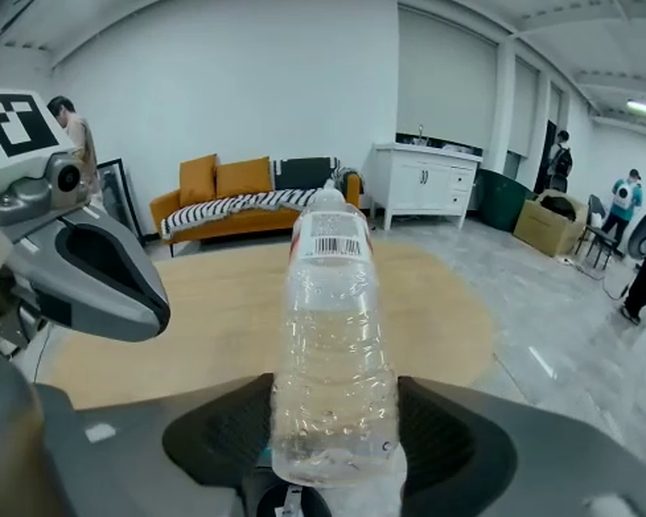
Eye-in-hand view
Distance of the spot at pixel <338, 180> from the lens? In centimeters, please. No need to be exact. 161 centimetres
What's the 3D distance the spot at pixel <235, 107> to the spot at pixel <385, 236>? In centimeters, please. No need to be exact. 187 centimetres
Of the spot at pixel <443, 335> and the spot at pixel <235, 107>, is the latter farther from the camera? yes
